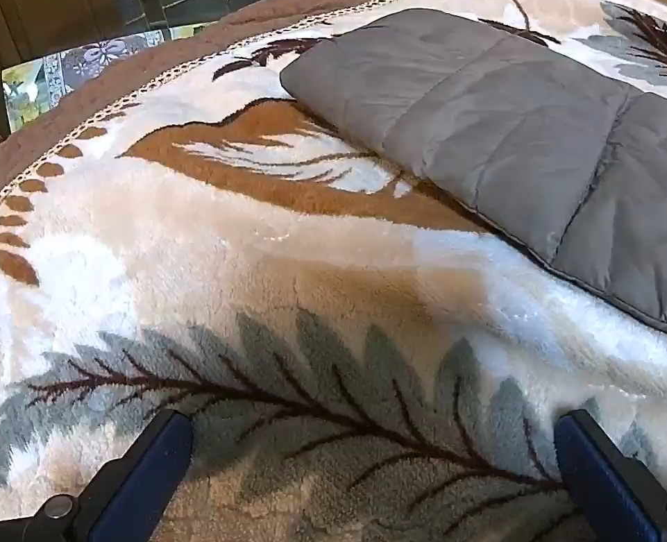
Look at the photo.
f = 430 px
Input: Camera-to-point at (109,139) range?
Output: 0.216 meters
Input: Estimate the camera's range to the point at (361,113).
Output: 0.174 meters
Input: Depth to the point at (605,375), please.
Output: 0.096 meters
Input: Which sits further from the lens, the point at (223,354) or the point at (499,468)?
Output: the point at (223,354)
Input: Where along the depth axis is the point at (366,314), counting from the camera?
Output: 0.119 meters
Input: Depth estimate for the point at (562,187), please.
Output: 0.125 meters
